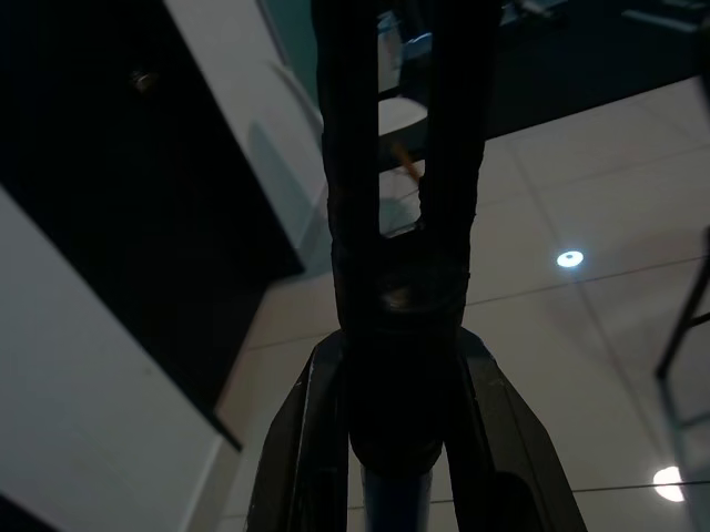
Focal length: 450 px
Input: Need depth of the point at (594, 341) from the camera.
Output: The point at (594, 341) sits 94.4 cm from the camera.
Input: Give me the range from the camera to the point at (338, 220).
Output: The point at (338, 220) appears at a camera distance of 6.8 cm.
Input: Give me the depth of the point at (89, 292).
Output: The point at (89, 292) appears at a camera distance of 82.6 cm.
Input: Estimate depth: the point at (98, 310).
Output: The z-distance from the camera to the point at (98, 310) is 83.1 cm.
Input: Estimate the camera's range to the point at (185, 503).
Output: The camera is separated from the point at (185, 503) by 91.4 cm.
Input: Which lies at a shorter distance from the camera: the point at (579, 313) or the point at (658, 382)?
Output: Depth-wise, of the point at (579, 313) and the point at (658, 382), the nearer is the point at (658, 382).
